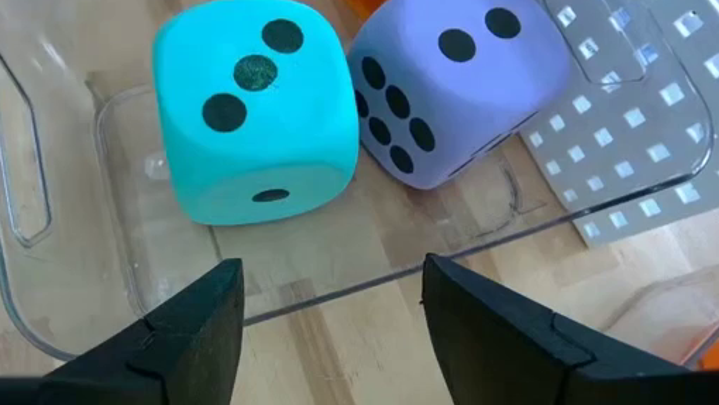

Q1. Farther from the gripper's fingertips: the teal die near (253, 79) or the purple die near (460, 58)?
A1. the purple die

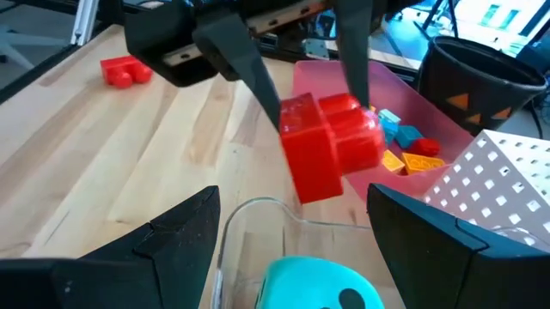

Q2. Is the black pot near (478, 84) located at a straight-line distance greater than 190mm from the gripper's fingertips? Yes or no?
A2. yes

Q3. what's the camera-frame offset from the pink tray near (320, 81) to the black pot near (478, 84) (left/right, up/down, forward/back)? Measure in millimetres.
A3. right by 203mm / down by 30mm / back by 104mm

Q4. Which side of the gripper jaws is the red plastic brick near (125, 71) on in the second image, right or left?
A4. left

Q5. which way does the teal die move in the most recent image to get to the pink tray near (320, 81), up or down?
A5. up

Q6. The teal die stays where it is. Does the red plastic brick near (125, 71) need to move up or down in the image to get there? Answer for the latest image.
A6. down

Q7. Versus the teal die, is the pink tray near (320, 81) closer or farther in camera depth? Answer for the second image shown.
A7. farther

